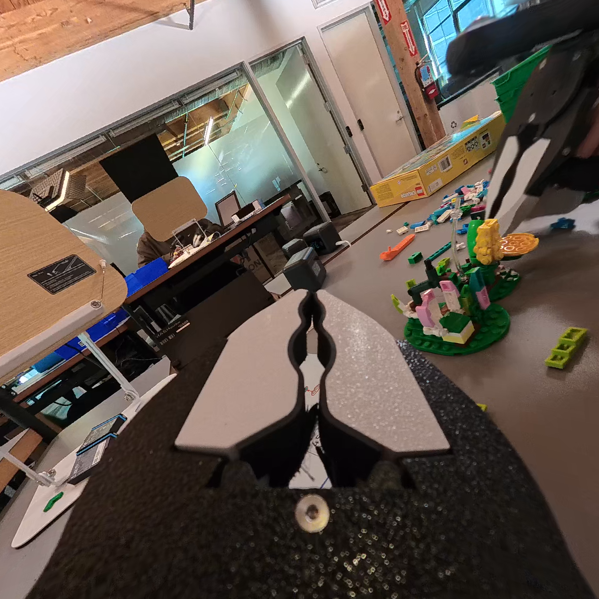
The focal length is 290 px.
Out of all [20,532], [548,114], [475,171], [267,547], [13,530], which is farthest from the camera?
[475,171]

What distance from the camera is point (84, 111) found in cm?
320.2

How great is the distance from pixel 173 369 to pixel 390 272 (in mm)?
447

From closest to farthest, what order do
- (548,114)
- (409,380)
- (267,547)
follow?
(267,547), (409,380), (548,114)

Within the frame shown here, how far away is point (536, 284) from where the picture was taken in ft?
0.723

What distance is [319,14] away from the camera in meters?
4.069

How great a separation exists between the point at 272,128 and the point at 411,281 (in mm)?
4527

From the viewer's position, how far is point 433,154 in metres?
0.636

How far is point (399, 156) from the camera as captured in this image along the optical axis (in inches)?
192.85

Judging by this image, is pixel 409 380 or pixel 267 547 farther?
pixel 409 380

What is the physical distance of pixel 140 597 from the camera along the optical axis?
0.128 ft

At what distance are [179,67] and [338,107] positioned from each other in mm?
2125

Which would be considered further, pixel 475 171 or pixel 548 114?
pixel 475 171

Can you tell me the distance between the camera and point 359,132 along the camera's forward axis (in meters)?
4.515

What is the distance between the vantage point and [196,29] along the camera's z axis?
3511 millimetres

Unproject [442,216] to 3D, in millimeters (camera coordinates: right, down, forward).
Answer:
(220, -125, 439)

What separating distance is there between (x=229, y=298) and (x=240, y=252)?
1.229 metres

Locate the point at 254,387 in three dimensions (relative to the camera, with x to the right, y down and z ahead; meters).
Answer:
(-0.012, 0.024, 0.077)

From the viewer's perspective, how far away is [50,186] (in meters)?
1.420

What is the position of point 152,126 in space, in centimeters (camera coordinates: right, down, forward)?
(-173.6, -204.3, 361.2)

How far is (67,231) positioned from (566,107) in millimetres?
610

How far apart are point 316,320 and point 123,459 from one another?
7.3 centimetres

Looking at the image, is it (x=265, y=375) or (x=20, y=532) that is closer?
(x=265, y=375)
